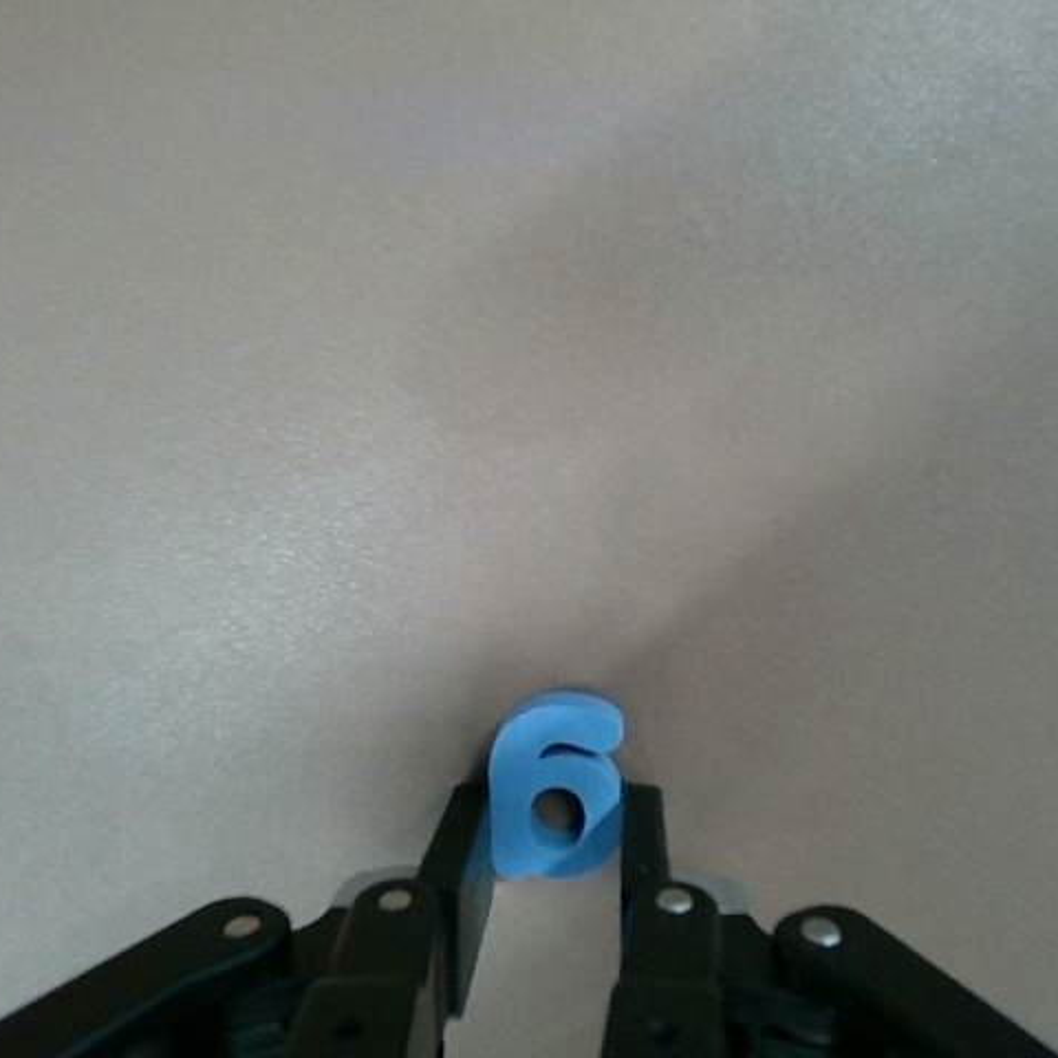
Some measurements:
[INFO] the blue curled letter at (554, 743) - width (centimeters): 2.3
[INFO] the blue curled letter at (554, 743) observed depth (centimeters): 15.3
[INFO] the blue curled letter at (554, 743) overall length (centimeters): 3.3
